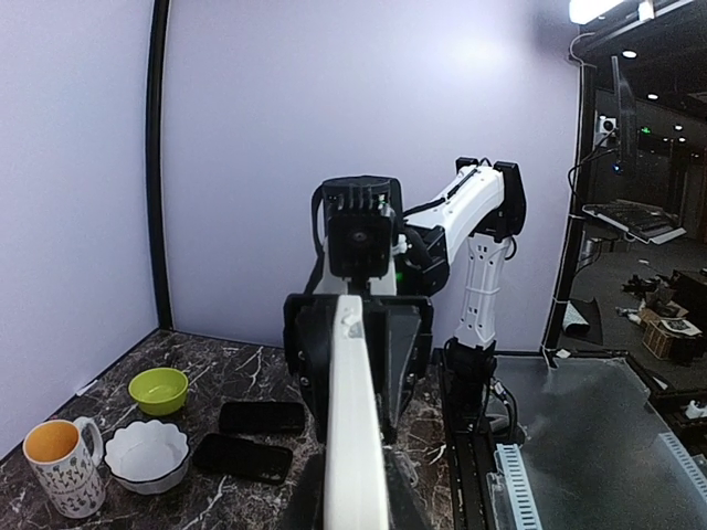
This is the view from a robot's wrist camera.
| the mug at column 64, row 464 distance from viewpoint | 327 millimetres |
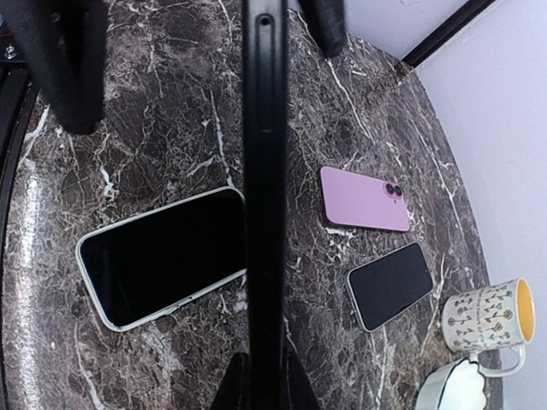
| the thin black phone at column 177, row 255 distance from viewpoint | 224 millimetres |
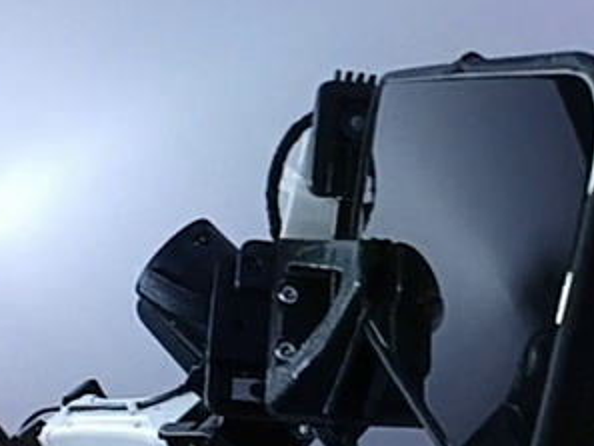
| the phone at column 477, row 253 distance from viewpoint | 120 millimetres |
